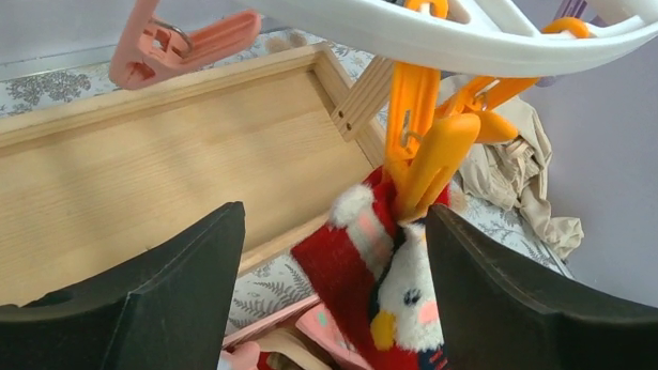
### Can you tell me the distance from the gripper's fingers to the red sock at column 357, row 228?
I estimate 1.4 cm.

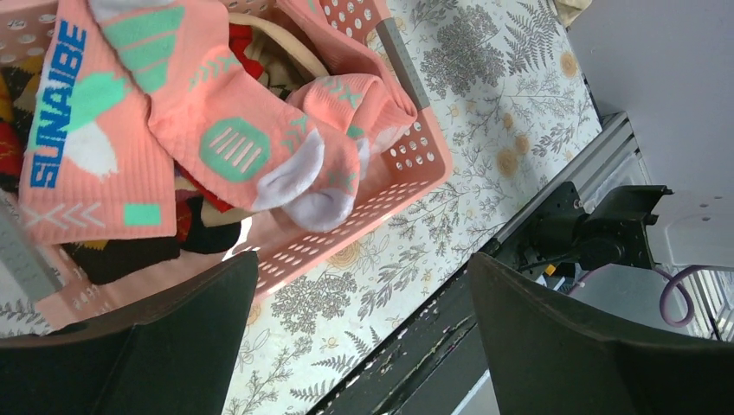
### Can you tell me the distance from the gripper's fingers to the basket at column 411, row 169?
I estimate 22.6 cm.

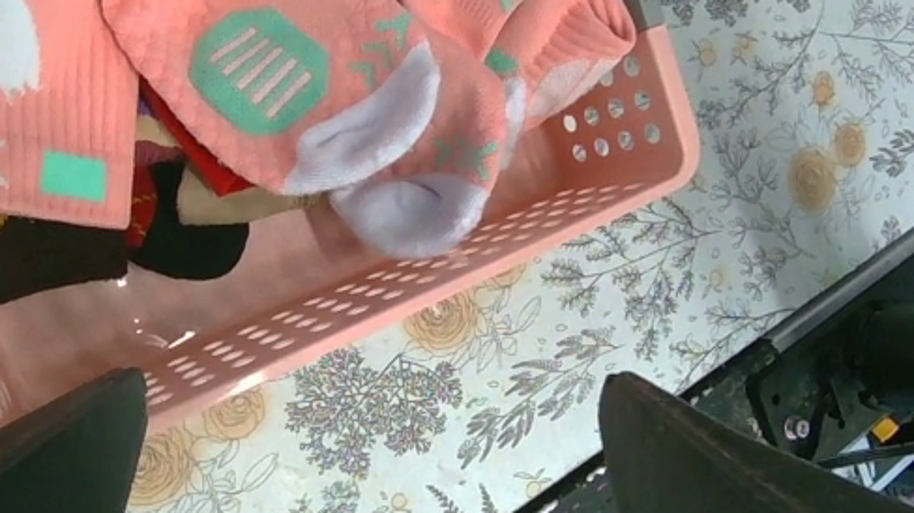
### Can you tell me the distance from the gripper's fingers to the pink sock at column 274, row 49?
I estimate 18.6 cm.

